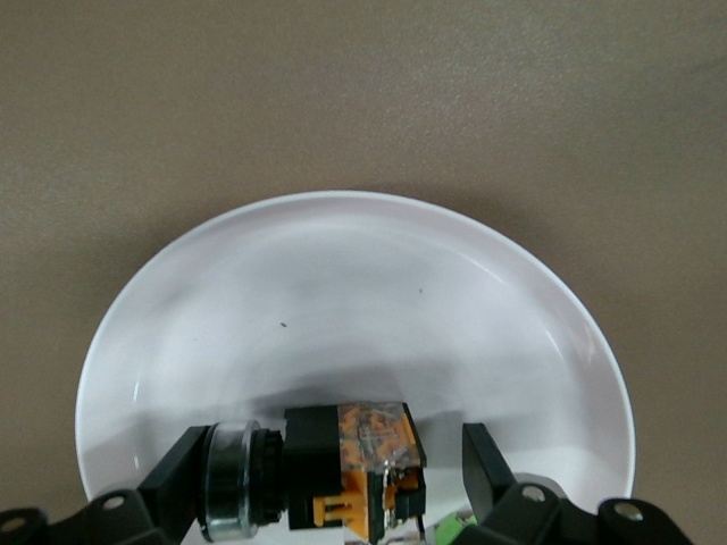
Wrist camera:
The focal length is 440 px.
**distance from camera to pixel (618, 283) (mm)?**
146 millimetres from the camera.

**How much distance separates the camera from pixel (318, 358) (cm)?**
15.6 centimetres.

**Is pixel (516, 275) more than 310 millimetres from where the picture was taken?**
nope

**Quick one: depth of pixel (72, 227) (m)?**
0.153 metres.

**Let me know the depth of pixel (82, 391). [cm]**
Approximately 14.2 centimetres.

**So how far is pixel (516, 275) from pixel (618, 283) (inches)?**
About 1.5 inches apart.

